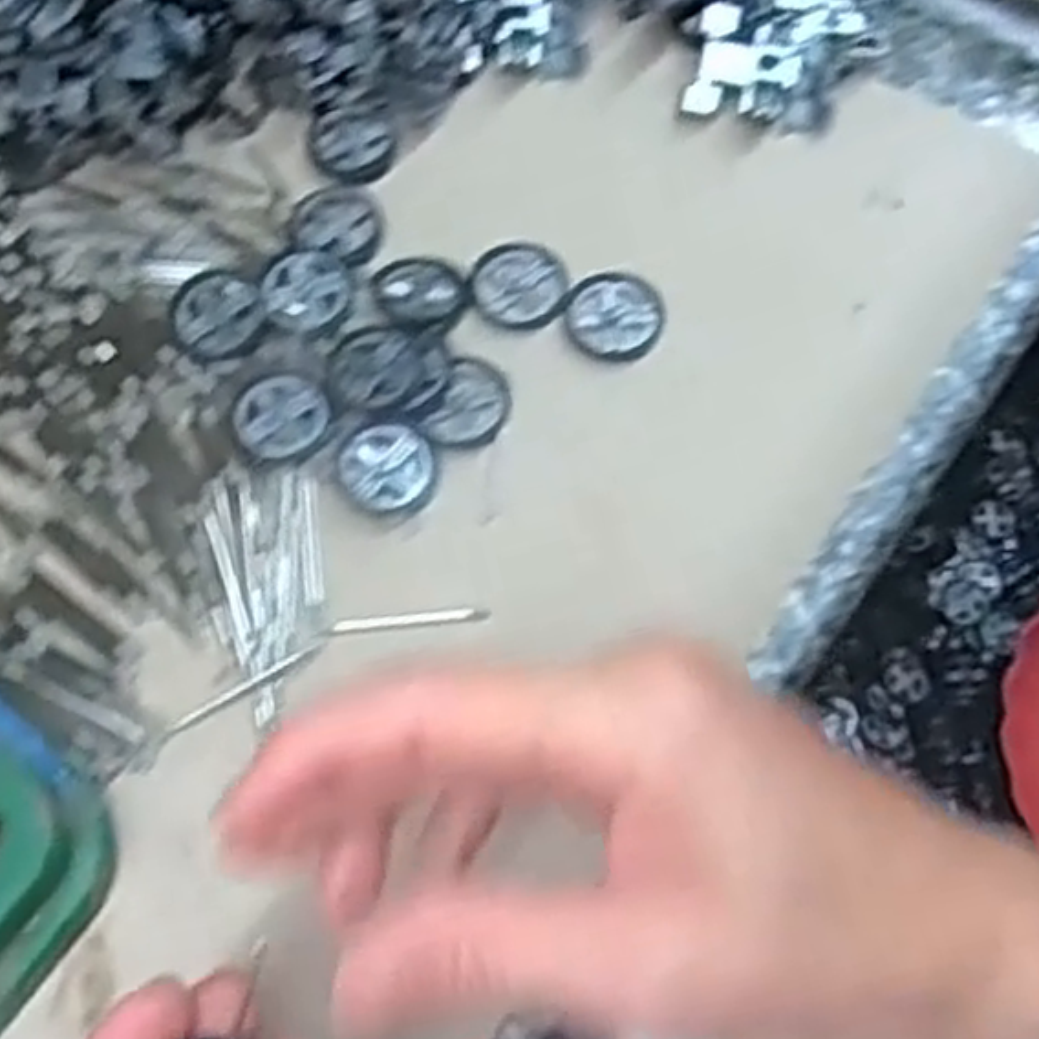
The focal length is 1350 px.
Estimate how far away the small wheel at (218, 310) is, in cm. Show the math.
Edge pixels: (170, 316), (267, 316)
Real size ≈ 2.7 cm
Apparent size = 267 − 170 = 97 px
Distance = focal length × real size ÷ apparent size = 1350 × 2.7 ÷ 97 = 37.6 cm
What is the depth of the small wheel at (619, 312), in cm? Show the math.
Edge pixels: (561, 316), (666, 316)
Real size ≈ 2.9 cm
Apparent size = 666 − 561 = 105 px
Distance = focal length × real size ÷ apparent size = 1350 × 2.9 ÷ 105 = 37.3 cm
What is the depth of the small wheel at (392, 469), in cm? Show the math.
Edge pixels: (333, 470), (439, 470)
Real size ≈ 2.8 cm
Apparent size = 439 − 333 = 106 px
Distance = focal length × real size ÷ apparent size = 1350 × 2.8 ÷ 106 = 35.7 cm
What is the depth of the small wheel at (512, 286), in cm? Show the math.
Edge pixels: (469, 286), (569, 286)
Real size ≈ 2.9 cm
Apparent size = 569 − 469 = 100 px
Distance = focal length × real size ÷ apparent size = 1350 × 2.9 ÷ 100 = 39.1 cm
